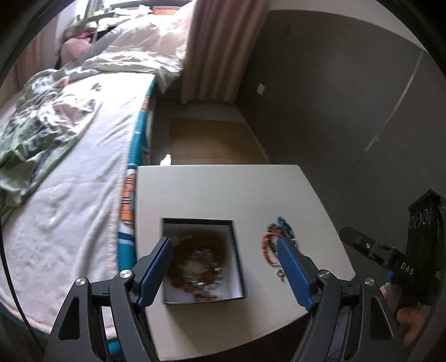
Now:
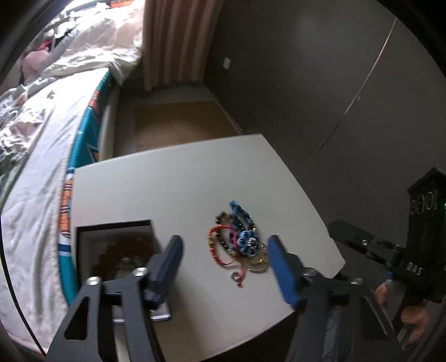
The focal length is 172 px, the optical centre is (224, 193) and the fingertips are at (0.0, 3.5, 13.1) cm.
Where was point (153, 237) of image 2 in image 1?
[229, 235]
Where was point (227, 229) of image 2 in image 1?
[276, 237]
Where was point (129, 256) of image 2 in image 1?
[201, 249]
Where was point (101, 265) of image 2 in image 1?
[174, 255]
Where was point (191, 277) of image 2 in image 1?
[247, 271]
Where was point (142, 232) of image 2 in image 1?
[216, 230]
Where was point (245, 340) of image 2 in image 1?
[282, 325]
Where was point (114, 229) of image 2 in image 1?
[190, 225]
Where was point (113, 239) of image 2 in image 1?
[184, 234]
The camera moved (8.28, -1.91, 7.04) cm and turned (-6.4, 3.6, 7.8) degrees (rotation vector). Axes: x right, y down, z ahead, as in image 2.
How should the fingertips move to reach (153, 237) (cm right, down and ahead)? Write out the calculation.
Same point in image 1: (229, 235)
Lens distortion: too large to triangulate
Depth by eye ~ 17.3 cm
Right of the camera ~ -7.7 cm
Down from the camera ~ 4.8 cm
From the fingertips = (right, down, depth) - fingertips = (-7.7, 4.8, 17.3) - (0.0, 3.5, 13.1) = (-7.7, 1.3, 4.2) cm
Would closing now pinch that exact spot? no
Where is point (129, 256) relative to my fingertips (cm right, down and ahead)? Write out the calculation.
Same point in image 1: (201, 249)
Lens distortion: too large to triangulate
Depth by eye ~ 19.0 cm
Right of the camera ~ -12.4 cm
Down from the camera ~ 8.2 cm
From the fingertips = (right, down, depth) - fingertips = (-12.4, 8.2, 19.0) - (0.0, 3.5, 13.1) = (-12.4, 4.7, 5.9) cm
Would closing now pinch that exact spot? no
